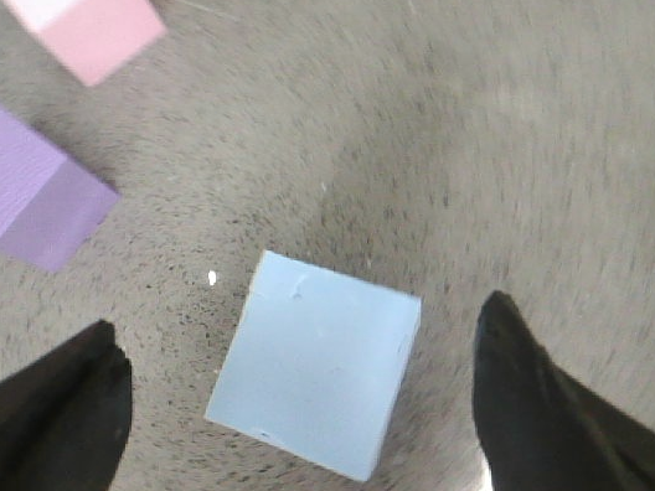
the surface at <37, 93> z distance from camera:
38.9 cm.
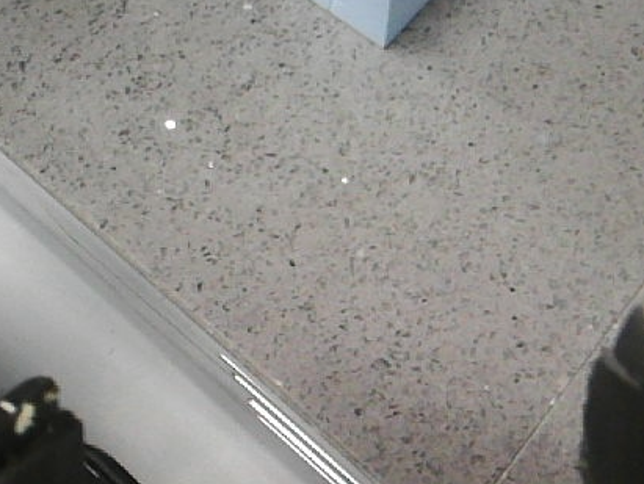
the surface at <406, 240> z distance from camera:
28.9 cm.
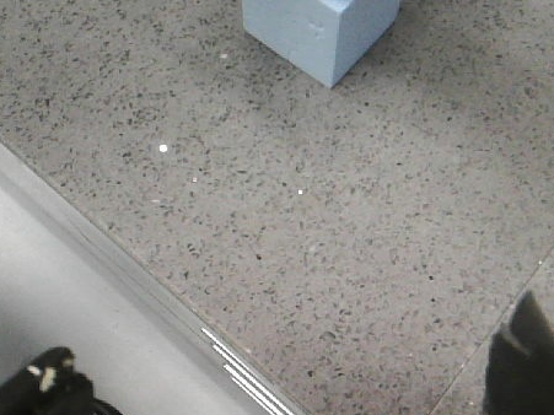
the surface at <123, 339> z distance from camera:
117.2 cm.
